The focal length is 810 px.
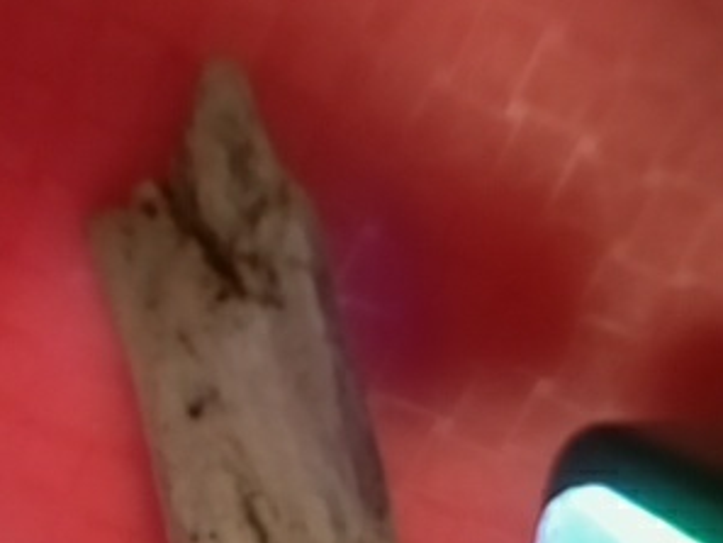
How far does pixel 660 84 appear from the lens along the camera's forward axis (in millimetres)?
82

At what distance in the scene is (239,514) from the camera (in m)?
0.069

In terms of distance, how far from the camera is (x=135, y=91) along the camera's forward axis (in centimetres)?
7.2

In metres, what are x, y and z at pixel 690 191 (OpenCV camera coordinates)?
(0.034, -0.008, 0.085)

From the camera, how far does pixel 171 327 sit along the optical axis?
0.221 feet

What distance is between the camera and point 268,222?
64mm

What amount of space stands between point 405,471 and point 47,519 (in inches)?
1.52

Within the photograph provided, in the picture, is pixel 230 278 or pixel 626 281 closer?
pixel 230 278

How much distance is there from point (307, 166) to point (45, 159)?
2.5cm

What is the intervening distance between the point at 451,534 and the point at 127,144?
5.5cm

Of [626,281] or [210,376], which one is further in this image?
[626,281]

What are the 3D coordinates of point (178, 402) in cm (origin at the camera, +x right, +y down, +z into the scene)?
(-1.6, 1.1, 6.9)

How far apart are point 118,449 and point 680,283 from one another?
0.061 m

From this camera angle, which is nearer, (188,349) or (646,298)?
(188,349)

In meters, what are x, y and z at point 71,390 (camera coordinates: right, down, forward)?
(-0.029, 0.012, 0.079)

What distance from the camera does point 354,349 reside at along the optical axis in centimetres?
8.3

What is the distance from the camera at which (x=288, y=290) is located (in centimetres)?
6.4

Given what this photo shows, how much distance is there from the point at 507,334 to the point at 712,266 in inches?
0.90

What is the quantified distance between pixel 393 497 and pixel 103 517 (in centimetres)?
3.1

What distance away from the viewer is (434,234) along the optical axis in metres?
0.082

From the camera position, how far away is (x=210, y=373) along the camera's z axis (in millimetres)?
66
